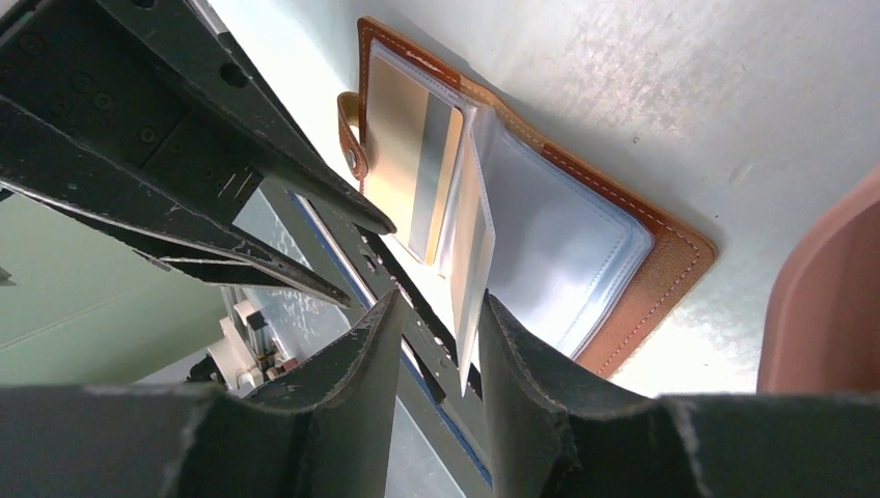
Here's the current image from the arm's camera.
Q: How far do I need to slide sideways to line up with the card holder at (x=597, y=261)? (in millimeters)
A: 50 mm right, more or less.
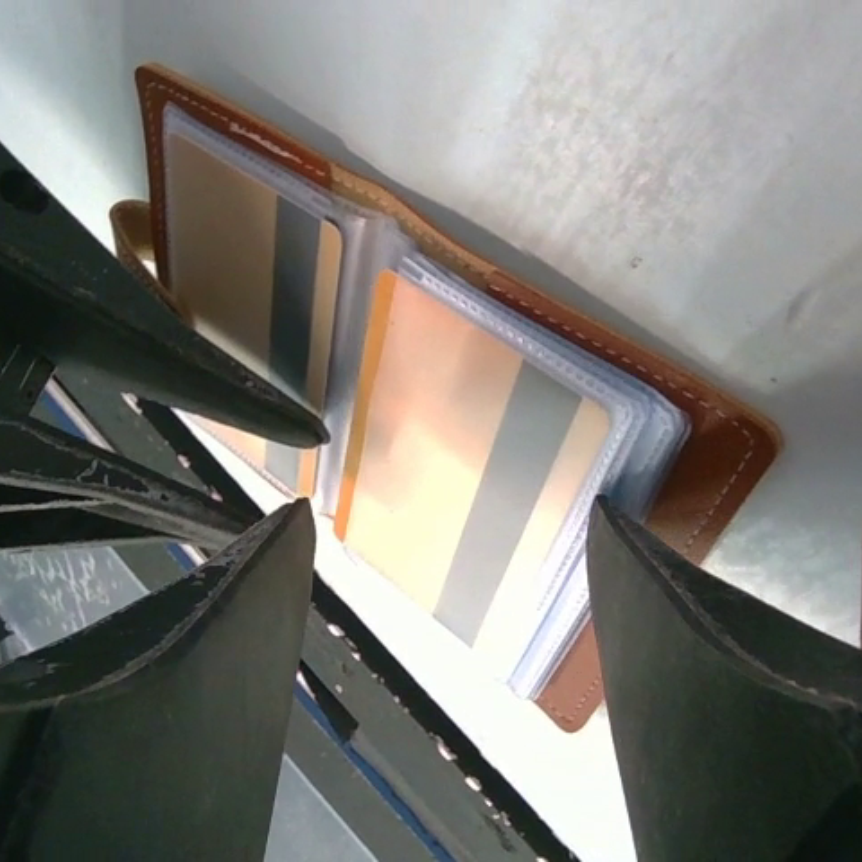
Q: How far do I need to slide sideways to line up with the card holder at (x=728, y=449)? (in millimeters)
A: 46 mm right, more or less.
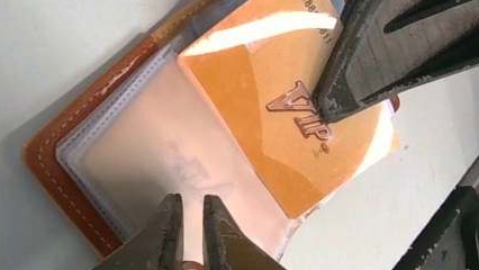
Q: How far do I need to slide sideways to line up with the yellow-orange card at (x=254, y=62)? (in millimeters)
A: 22 mm right, more or less.
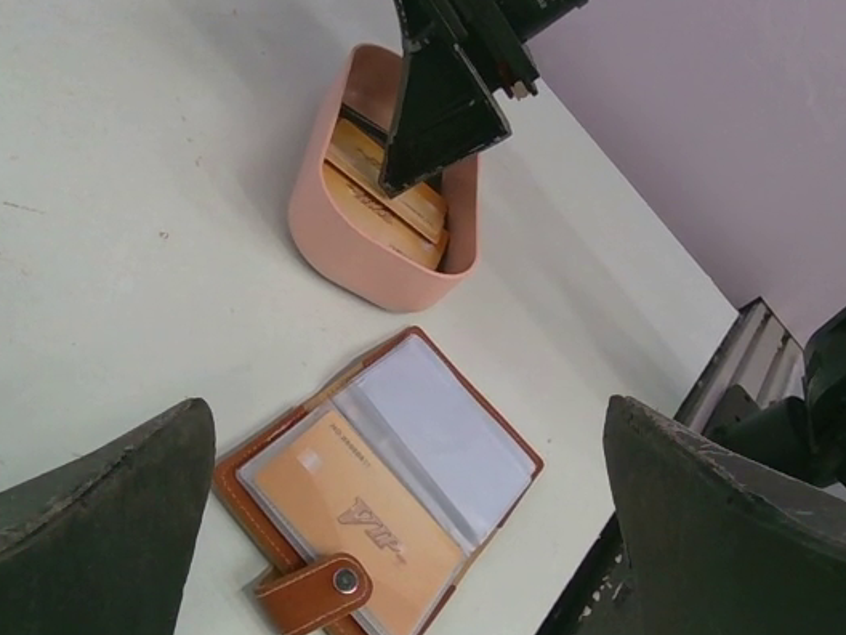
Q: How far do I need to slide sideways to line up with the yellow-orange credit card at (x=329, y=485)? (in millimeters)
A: 33 mm left, more or less.
